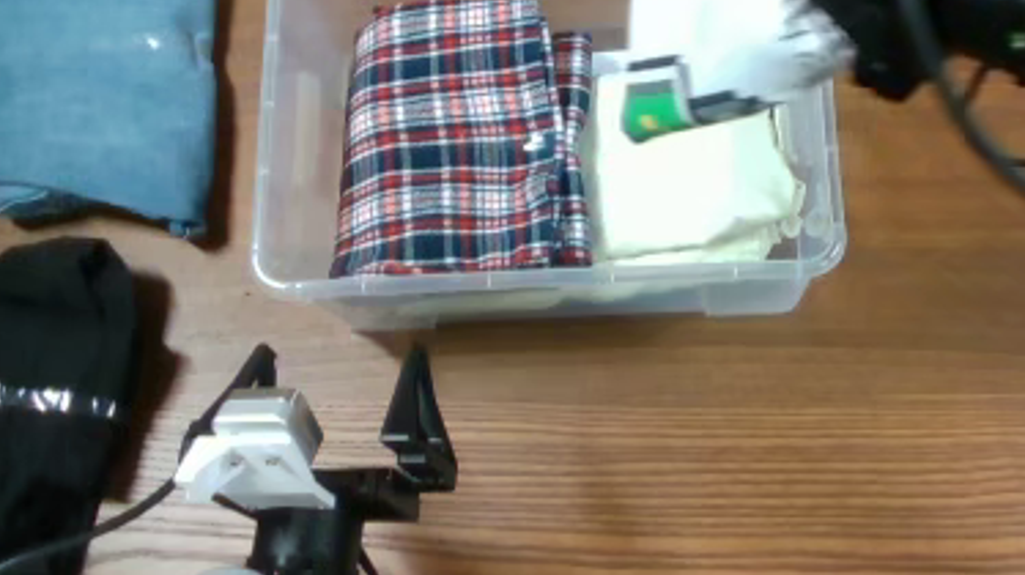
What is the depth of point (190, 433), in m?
0.707
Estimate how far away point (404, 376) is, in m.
0.718
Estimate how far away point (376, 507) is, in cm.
70.9
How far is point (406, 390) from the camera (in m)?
0.710
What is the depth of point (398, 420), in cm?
69.4
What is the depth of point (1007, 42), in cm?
50.6
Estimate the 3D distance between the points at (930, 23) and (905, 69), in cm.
2.2
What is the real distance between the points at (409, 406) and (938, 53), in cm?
35.0
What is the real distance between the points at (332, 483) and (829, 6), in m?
0.365
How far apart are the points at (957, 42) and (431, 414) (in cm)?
38.4
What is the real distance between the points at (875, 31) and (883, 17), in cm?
0.7
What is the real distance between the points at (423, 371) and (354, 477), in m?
0.082
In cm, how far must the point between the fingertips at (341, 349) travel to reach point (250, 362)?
5.3
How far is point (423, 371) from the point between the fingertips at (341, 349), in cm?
5.5
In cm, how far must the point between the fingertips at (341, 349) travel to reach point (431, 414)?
7.0
